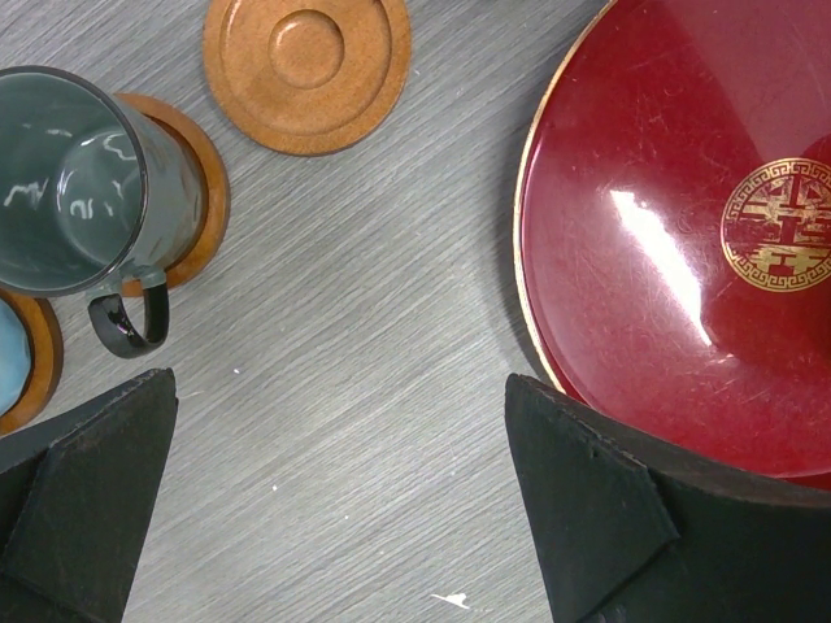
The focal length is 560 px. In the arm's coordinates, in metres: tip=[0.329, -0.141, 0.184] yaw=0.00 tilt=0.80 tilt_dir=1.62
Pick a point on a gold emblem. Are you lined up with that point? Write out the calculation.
Gold emblem: at (790, 214)
Spot straight below the gripper: (359, 326)
Gap right in the picture ≈ 0.228 m
Gap up in the picture ≈ 0.060 m
Picture right, in the arm's axes = (cos(yaw), sin(yaw)) = (cos(0.00), sin(0.00)) = (1.000, 0.000)
Picture up, in the arm's axes = (-sin(yaw), cos(yaw)) = (0.000, 1.000)
Move = gap right * picture right + gap up * picture up = 0.228 * (1.000, 0.000) + 0.060 * (0.000, 1.000) = (0.228, 0.060) m
Target = tip + move = (0.329, -0.141) + (0.228, 0.060) = (0.557, -0.081) m
Length of the move = sqrt(0.228^2 + 0.060^2) = 0.236 m
Lined up (within 0.02 m)? 0.236 >= 0.02, so no
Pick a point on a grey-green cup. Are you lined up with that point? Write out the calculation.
Grey-green cup: at (66, 187)
Spot straight below the gripper: (359, 326)
Gap right in the picture ≈ -0.154 m
Gap up in the picture ≈ 0.076 m
Picture right, in the arm's axes = (cos(yaw), sin(yaw)) = (cos(0.00), sin(0.00)) = (1.000, 0.000)
Picture up, in the arm's axes = (-sin(yaw), cos(yaw)) = (0.000, 1.000)
Move = gap right * picture right + gap up * picture up = -0.154 * (1.000, 0.000) + 0.076 * (0.000, 1.000) = (-0.154, 0.076) m
Target = tip + move = (0.329, -0.141) + (-0.154, 0.076) = (0.175, -0.065) m
Length of the move = sqrt((-0.154)^2 + 0.076^2) = 0.172 m
Lined up (within 0.02 m)? 0.172 >= 0.02, so no
